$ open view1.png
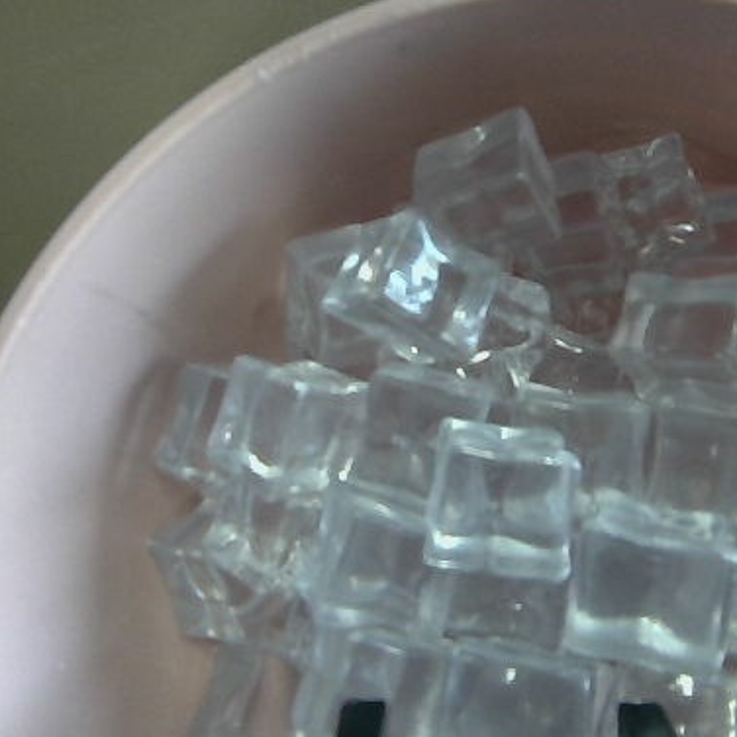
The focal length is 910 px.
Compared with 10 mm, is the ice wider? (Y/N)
Y
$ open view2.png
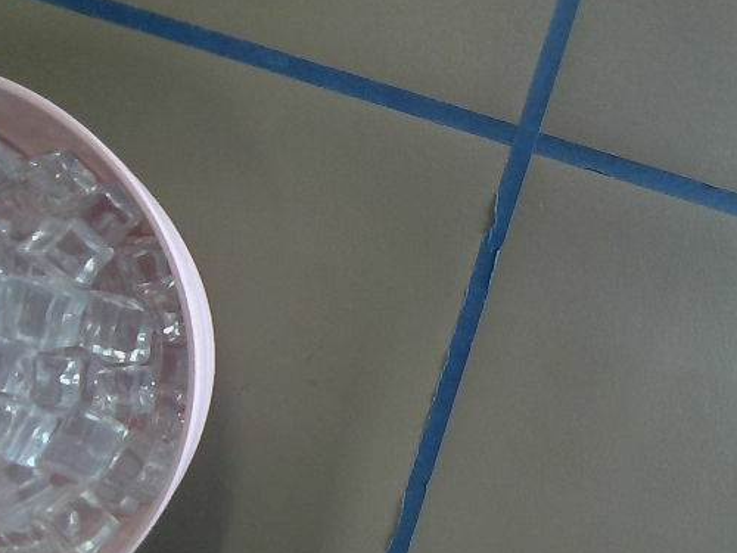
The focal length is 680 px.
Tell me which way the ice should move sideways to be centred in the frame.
right
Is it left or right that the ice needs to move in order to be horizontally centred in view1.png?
left
